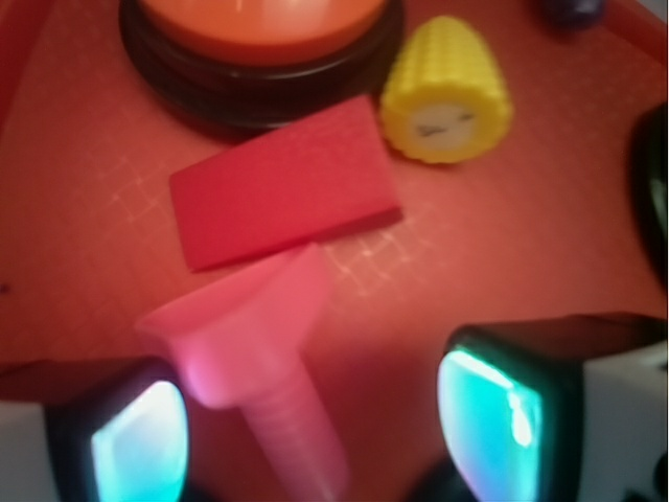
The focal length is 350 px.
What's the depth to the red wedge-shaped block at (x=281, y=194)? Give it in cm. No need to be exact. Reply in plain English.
Looking through the camera, the red wedge-shaped block at (x=281, y=194) is about 9 cm away.
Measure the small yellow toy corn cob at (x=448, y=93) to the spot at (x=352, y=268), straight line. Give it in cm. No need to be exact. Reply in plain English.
The straight-line distance between the small yellow toy corn cob at (x=448, y=93) and the spot at (x=352, y=268) is 5 cm.
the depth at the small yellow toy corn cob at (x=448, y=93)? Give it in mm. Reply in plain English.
The z-distance from the camera to the small yellow toy corn cob at (x=448, y=93) is 81 mm.
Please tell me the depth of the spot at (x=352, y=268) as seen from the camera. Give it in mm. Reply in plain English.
In camera coordinates, the spot at (x=352, y=268) has a depth of 100 mm.
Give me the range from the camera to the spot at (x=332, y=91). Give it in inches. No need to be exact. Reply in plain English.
The distance between the lens and the spot at (x=332, y=91) is 4 in.
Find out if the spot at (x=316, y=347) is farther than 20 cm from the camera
Nope
